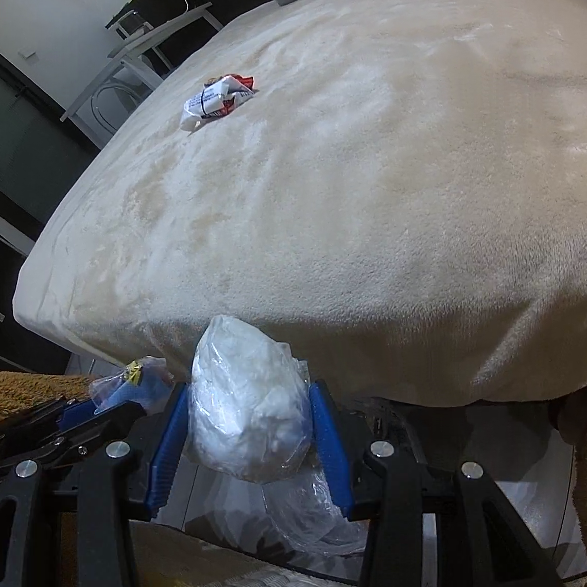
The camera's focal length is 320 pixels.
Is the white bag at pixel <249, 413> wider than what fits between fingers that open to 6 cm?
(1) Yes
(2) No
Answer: 2
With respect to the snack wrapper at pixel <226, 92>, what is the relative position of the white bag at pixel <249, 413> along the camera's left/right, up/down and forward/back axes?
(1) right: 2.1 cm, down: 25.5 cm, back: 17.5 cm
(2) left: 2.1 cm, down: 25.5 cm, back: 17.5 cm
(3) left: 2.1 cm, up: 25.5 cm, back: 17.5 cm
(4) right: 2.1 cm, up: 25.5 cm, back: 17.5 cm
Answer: 1
